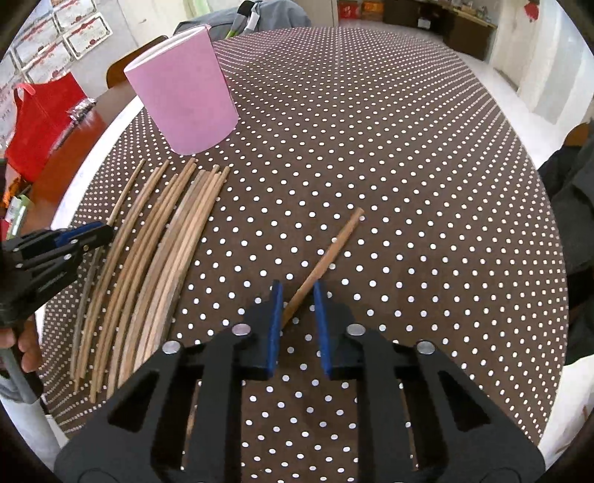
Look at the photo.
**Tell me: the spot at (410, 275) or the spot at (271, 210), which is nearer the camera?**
spot at (410, 275)

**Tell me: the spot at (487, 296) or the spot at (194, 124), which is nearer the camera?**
spot at (487, 296)

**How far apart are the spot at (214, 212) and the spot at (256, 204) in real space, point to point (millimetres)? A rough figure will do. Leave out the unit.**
34

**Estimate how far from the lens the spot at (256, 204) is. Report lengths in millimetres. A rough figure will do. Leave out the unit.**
168

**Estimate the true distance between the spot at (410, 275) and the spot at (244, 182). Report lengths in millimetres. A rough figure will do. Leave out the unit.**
140

